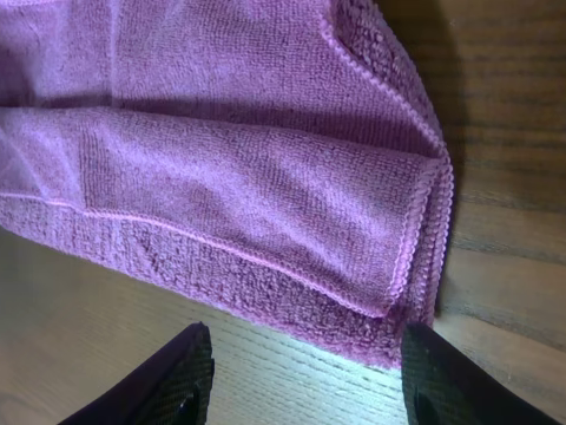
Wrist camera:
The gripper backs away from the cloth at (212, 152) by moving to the right.
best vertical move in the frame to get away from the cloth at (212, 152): down
